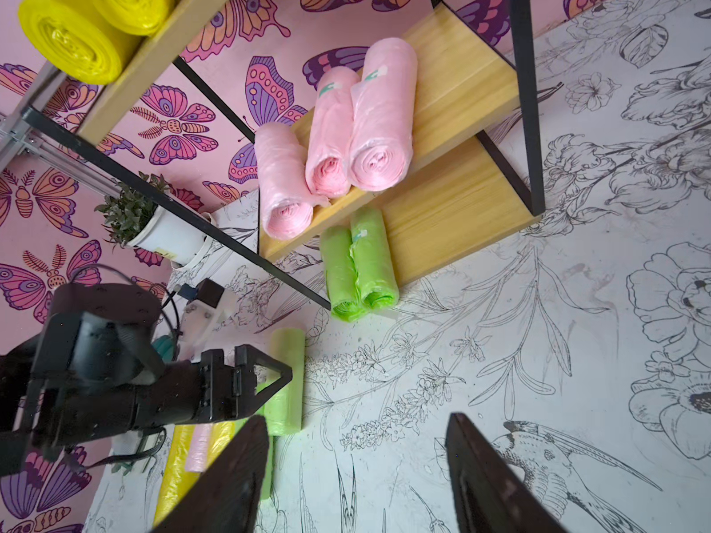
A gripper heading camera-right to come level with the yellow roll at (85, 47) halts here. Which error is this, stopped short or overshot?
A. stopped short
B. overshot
B
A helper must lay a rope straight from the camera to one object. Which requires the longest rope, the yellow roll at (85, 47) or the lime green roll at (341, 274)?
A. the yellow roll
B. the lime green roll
B
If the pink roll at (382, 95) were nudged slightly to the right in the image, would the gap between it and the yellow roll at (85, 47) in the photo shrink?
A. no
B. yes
A
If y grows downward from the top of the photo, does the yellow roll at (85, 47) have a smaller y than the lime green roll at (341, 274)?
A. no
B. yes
B
